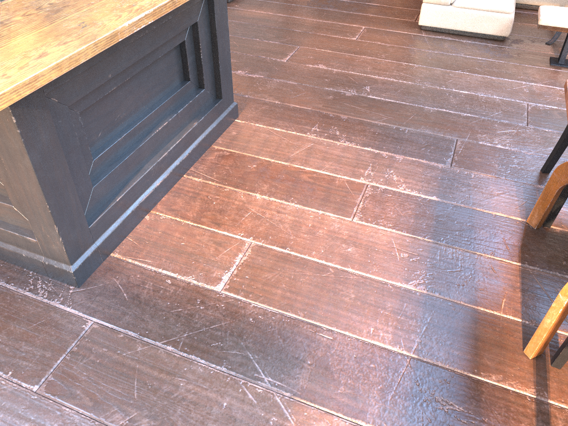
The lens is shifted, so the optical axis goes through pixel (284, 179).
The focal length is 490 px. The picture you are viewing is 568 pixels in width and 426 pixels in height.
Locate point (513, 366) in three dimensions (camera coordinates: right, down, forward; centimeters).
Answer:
(85, 69, 182)

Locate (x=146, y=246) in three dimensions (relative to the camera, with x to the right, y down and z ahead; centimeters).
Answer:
(-65, 31, 231)

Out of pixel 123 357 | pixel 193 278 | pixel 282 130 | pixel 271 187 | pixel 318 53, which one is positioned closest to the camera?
pixel 123 357

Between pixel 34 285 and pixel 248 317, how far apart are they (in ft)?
3.10

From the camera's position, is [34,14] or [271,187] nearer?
[34,14]

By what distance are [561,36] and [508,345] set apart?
11.4ft

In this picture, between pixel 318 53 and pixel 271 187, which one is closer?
pixel 271 187

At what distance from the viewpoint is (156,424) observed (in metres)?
1.65

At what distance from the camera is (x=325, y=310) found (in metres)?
2.02

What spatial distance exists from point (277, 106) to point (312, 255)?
1.39 metres

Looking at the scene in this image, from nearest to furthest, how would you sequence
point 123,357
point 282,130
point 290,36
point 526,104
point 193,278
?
point 123,357 < point 193,278 < point 282,130 < point 526,104 < point 290,36

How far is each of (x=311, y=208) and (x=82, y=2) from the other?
1.40 metres

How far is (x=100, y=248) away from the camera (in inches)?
86.1

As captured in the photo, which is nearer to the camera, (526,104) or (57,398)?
(57,398)

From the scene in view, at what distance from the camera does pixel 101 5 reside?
199 cm

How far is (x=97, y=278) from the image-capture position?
7.07ft

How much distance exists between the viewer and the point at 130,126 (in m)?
2.38

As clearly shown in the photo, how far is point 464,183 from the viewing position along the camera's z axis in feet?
8.80

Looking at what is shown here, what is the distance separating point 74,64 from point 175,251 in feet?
3.22

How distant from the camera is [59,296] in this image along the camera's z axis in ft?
6.80

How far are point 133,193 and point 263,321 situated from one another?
35.3 inches

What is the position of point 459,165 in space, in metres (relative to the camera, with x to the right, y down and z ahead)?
(1.01, -0.09, 2.82)

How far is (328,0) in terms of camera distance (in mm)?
5090
